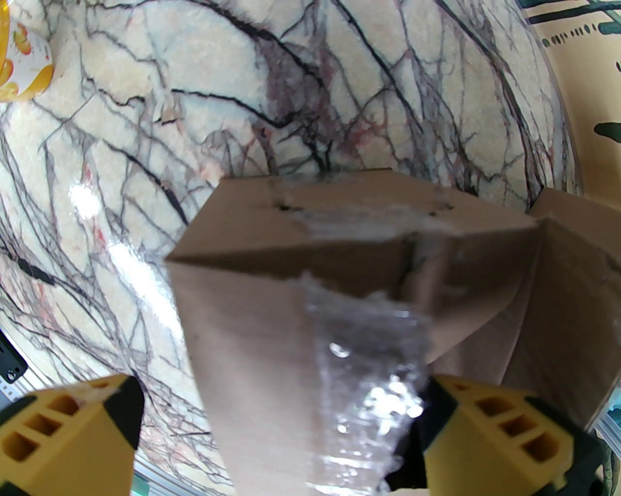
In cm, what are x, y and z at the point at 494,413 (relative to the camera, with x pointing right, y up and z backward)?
(5.3, -4.4, -5.6)

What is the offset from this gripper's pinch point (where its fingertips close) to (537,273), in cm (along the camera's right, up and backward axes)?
(10.9, 3.1, -0.5)

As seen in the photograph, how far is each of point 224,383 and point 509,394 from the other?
8.5 centimetres

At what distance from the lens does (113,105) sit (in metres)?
0.21

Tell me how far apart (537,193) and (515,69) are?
5.60 inches

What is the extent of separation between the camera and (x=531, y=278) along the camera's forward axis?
0.326 feet

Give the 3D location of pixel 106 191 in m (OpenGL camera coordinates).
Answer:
(-0.138, 0.037, -0.227)

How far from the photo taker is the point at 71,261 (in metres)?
0.24

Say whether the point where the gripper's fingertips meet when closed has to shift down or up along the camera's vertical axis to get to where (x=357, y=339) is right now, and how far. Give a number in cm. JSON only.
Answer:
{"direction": "up", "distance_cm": 2.2}

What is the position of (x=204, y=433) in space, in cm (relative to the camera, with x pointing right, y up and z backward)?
(-8.9, -22.7, -31.5)

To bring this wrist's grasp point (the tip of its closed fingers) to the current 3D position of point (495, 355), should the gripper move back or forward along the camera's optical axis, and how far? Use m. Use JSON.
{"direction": "forward", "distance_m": 0.023}

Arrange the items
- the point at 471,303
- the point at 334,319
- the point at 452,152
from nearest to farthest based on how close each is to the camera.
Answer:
the point at 334,319 → the point at 471,303 → the point at 452,152

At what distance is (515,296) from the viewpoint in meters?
0.10

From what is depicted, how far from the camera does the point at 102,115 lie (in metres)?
0.21

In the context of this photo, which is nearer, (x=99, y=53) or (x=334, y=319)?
(x=334, y=319)

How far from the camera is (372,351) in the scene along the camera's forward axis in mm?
71

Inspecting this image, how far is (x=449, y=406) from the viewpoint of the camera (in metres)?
0.07

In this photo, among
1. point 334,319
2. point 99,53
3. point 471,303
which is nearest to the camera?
point 334,319

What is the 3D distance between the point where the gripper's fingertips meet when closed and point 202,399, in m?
0.02

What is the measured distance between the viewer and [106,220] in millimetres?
234

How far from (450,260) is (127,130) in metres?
0.23

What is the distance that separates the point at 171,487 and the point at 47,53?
1.852 feet

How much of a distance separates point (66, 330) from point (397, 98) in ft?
1.22

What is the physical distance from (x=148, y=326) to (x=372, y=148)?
0.24m

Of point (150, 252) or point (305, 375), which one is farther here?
point (150, 252)

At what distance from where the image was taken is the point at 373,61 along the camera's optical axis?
0.22 meters
